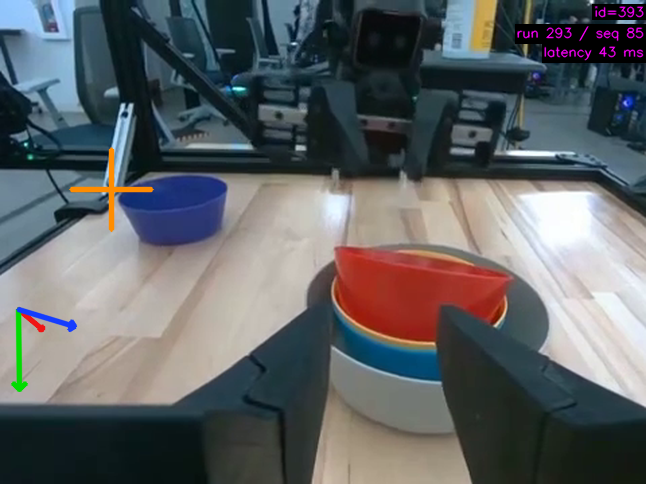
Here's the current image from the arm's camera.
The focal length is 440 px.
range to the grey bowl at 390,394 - 242 mm.
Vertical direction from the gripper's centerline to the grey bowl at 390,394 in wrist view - Down.
